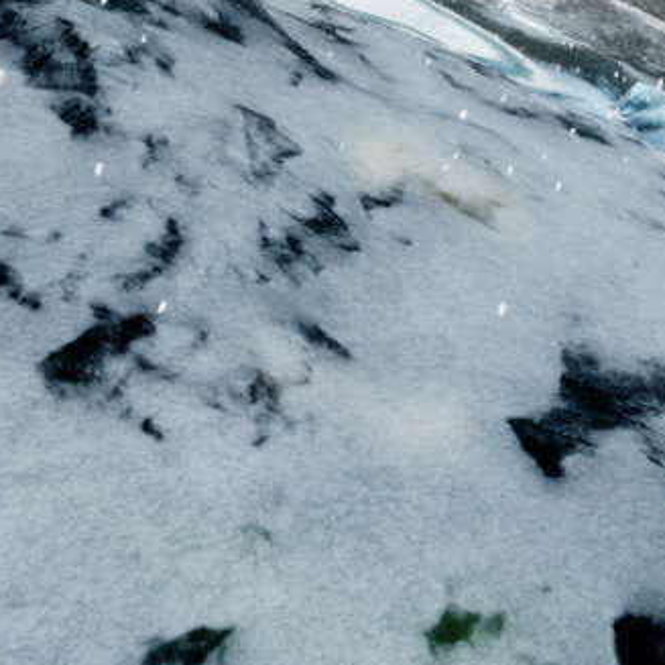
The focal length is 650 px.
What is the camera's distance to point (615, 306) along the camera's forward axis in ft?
20.1

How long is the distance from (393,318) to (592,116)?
9.12 metres

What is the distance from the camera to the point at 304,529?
3138mm

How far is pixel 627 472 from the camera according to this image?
13.3 feet

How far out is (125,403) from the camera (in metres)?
3.36

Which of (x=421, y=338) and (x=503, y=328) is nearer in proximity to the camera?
(x=421, y=338)

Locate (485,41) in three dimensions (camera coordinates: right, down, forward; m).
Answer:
(4.03, -7.67, 16.10)

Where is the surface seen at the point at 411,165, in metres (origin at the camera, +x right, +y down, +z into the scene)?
(0.88, -1.82, 6.83)

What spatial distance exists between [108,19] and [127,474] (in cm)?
510

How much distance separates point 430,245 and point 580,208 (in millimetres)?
3233

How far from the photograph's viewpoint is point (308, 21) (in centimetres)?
1041

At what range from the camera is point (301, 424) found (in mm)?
3625

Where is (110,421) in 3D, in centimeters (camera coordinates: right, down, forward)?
(-103, 40, 327)

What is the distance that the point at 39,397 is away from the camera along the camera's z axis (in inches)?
129

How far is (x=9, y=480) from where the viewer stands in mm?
2945

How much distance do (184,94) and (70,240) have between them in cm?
237

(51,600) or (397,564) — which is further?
(397,564)

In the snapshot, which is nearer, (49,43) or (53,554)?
(53,554)

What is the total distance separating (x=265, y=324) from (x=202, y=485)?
1.23 meters

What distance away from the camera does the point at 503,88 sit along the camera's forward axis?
10.9m

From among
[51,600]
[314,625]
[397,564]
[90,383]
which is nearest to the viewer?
[51,600]

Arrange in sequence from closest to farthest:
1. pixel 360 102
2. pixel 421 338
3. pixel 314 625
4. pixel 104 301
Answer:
pixel 314 625 → pixel 104 301 → pixel 421 338 → pixel 360 102

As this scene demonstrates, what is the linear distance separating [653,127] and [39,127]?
12.3m
